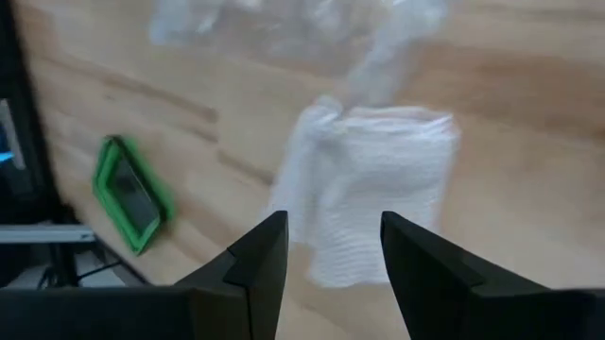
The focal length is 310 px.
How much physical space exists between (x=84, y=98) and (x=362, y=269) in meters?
0.38

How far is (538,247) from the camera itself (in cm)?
14.6

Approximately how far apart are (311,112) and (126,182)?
0.870ft

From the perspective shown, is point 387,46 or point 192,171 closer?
point 387,46

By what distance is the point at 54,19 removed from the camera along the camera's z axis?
1.149ft

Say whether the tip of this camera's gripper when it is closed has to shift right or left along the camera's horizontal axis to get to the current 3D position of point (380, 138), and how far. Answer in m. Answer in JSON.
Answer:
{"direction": "right", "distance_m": 0.031}

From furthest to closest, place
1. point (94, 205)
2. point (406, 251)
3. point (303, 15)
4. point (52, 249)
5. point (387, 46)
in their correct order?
1. point (52, 249)
2. point (94, 205)
3. point (303, 15)
4. point (387, 46)
5. point (406, 251)

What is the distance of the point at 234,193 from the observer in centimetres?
25.9

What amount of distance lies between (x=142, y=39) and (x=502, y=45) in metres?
0.28

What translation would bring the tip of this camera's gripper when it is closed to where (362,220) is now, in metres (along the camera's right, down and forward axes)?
(0.025, 0.013, 0.087)

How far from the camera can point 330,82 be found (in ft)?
0.59

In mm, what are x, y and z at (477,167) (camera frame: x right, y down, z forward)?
(84, -2, 150)

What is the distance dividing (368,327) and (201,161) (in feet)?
0.63

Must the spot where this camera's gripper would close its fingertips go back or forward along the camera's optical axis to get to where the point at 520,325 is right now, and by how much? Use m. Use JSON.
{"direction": "back", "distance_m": 0.064}

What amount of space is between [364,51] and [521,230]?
0.12 meters

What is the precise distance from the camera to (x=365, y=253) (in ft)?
0.66

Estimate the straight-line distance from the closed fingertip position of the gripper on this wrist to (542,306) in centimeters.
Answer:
7.1

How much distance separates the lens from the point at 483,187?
15.1 centimetres

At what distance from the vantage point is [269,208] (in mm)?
240

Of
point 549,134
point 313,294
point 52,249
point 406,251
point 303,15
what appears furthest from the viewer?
point 52,249

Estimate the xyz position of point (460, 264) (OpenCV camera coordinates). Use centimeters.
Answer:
(3.4, 2.0, 6.6)

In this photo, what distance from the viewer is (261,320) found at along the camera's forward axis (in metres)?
0.07

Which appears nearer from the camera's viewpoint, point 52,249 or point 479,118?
point 479,118

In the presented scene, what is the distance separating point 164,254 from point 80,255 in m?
0.31

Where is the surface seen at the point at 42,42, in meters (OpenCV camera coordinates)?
(-0.338, -0.164, 0.386)

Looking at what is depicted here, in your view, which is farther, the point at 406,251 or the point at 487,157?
the point at 487,157

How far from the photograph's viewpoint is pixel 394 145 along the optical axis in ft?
0.56
